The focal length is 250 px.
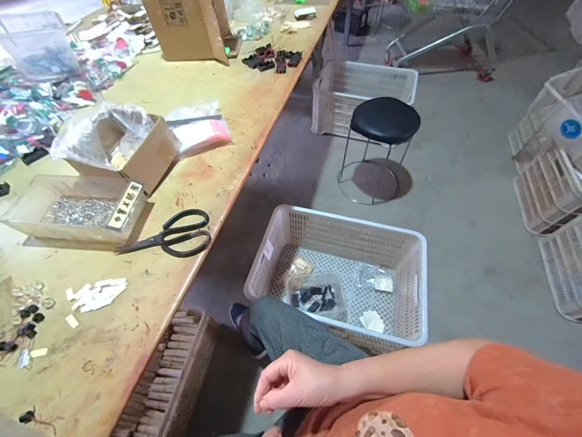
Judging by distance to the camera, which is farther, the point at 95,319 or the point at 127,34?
the point at 127,34

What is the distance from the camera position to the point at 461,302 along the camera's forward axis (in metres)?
1.179

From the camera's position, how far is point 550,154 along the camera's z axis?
1.290 m

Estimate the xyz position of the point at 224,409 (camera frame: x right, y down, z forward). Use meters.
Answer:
(-0.261, 0.745, 0.985)

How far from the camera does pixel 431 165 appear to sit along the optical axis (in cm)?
166.8

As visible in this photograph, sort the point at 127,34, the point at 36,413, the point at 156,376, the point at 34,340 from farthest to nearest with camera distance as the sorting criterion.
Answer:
1. the point at 127,34
2. the point at 156,376
3. the point at 34,340
4. the point at 36,413

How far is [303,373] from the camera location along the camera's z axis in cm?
33.6

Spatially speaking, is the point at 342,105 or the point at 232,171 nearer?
the point at 232,171

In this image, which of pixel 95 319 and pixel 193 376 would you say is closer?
pixel 95 319

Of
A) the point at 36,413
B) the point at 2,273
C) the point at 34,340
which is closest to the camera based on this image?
the point at 36,413

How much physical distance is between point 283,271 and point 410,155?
3.800ft

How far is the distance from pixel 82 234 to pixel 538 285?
1.737 meters

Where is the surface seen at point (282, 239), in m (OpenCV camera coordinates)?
(-0.041, 0.103, 1.266)

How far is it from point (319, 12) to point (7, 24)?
3.700ft

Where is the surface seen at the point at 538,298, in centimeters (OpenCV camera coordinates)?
(112.5, 36.5, 114.5)

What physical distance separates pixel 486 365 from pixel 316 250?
1.007 m

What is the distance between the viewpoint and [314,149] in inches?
67.13

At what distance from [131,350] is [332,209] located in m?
1.213

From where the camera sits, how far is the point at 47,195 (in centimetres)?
58.3

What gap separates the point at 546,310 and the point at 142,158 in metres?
1.656

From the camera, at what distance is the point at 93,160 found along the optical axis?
564 mm

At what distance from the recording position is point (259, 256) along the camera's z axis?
3.202 ft

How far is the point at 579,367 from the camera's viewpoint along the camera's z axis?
3.303ft
